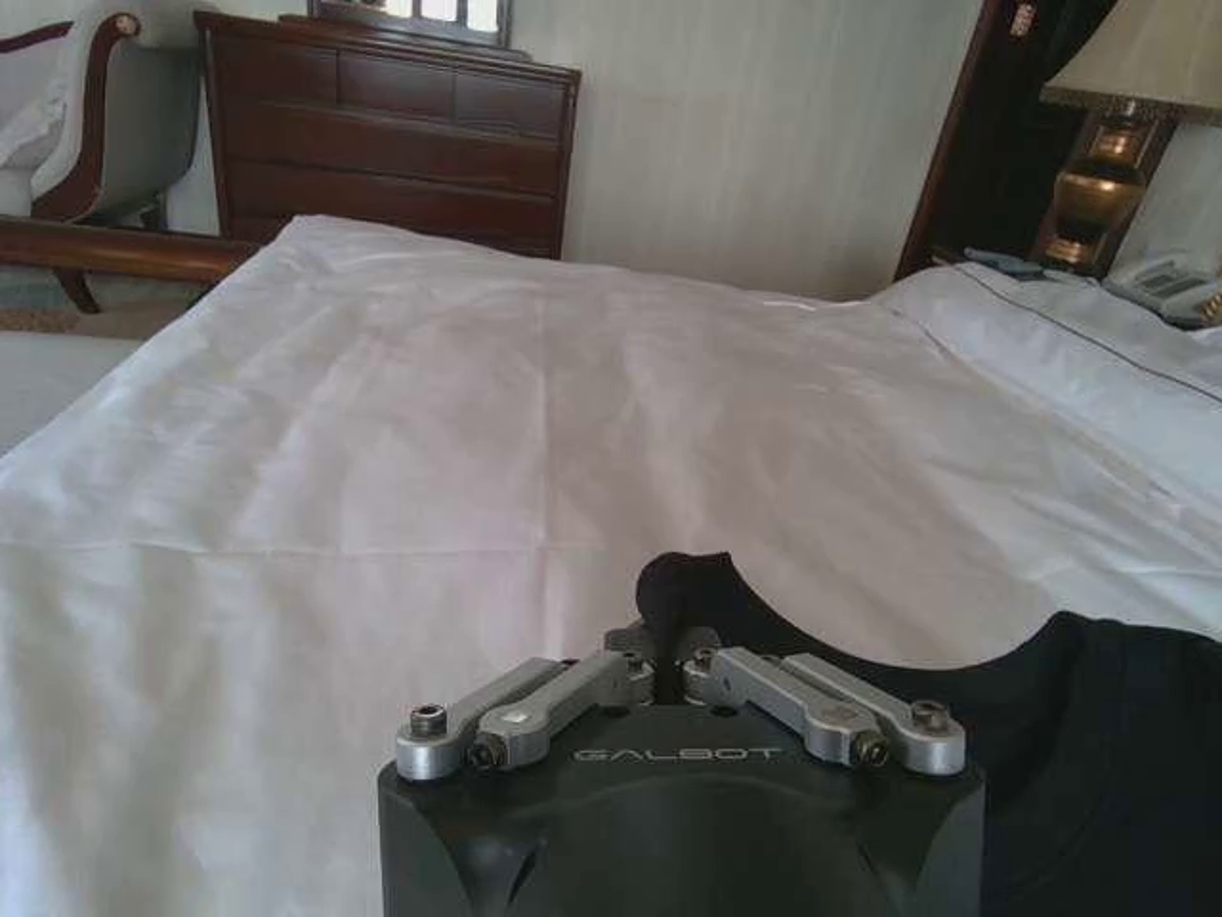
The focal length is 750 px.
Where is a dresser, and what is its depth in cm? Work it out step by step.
Location: (354, 123)
Edge pixels: (211, 125), (571, 148)
Apparent size = sqrt((571 - 211)^2 + (148 - 125)^2) = 361 px
True size: about 113.5 cm
Distance from the camera = focal length * true size / apparent size = 750 * 113.5 / 361 = 235.8 cm
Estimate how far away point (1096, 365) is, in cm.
95.5
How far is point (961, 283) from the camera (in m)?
1.291
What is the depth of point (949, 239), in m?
3.138
